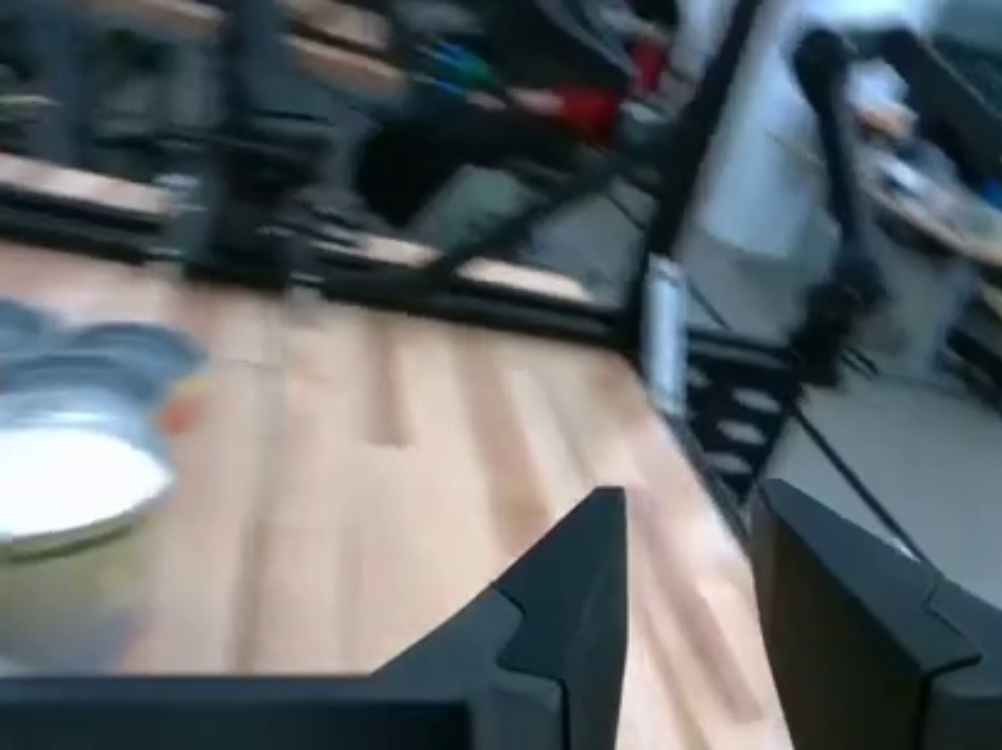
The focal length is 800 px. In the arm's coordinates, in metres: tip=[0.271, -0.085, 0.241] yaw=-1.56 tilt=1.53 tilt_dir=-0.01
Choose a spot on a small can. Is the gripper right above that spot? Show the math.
Small can: at (25, 477)
Spot straight below the gripper: below the image
Offset right in the image ≈ -0.152 m
Offset up in the image ≈ 0.104 m
Image right, in the arm's axes = (cos(yaw), sin(yaw)) = (cos(-1.56), sin(-1.56)) = (0.011, -1.000)
Image up, in the arm's axes = (-sin(yaw), cos(yaw)) = (1.000, 0.011)
Move = offset right × image right + offset up × image up = -0.152 × (0.011, -1.000) + 0.104 × (1.000, 0.011) = (0.102, 0.153) m
New position = tip + move = (0.271, -0.085) + (0.102, 0.153) = (0.373, 0.068) m
Distance to move = √(0.102² + 0.153²) = 0.184 m
Lined up (within 0.02 m)? 0.184 ≥ 0.02, so no
